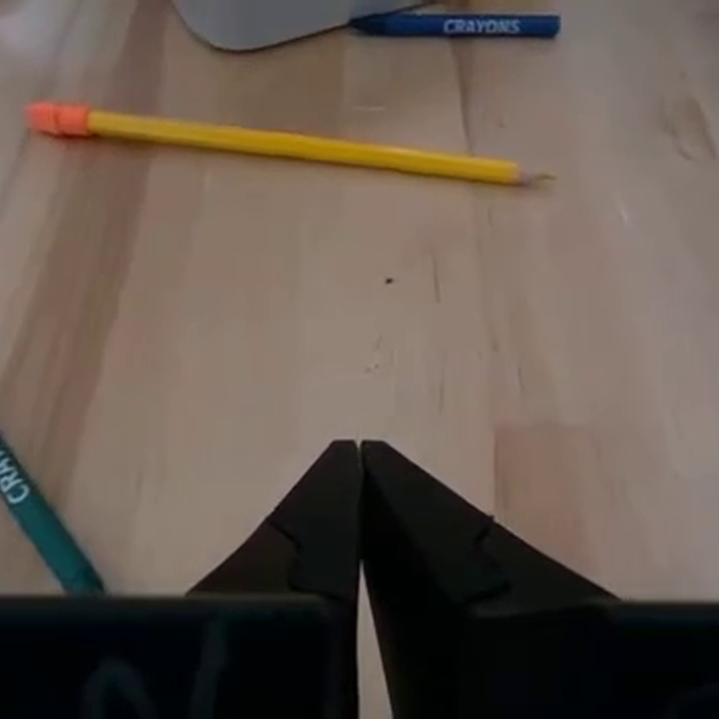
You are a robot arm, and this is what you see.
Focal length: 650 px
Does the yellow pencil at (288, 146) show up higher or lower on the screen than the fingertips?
higher

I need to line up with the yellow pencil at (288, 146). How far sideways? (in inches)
left 0.7 inches

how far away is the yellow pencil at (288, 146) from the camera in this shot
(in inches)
9.0 inches

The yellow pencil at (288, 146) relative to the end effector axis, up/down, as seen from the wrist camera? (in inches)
up 2.0 inches

